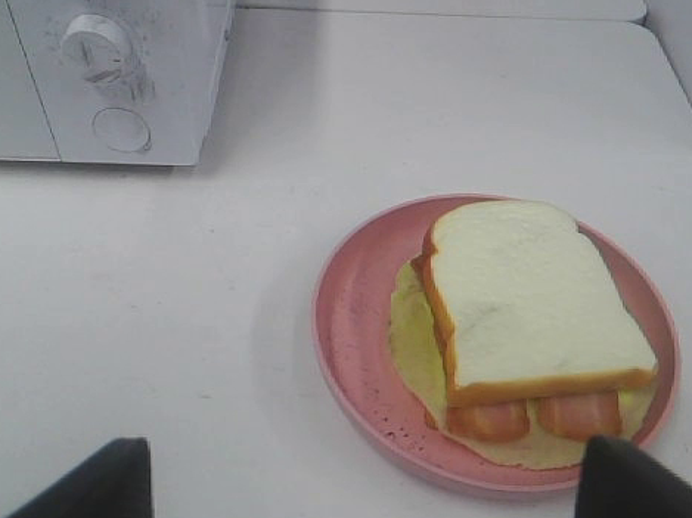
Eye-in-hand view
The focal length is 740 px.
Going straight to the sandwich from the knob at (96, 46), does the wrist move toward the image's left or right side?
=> Right.
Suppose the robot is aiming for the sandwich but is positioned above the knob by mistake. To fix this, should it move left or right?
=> Right.
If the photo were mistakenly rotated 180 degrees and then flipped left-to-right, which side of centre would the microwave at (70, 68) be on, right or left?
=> Left.
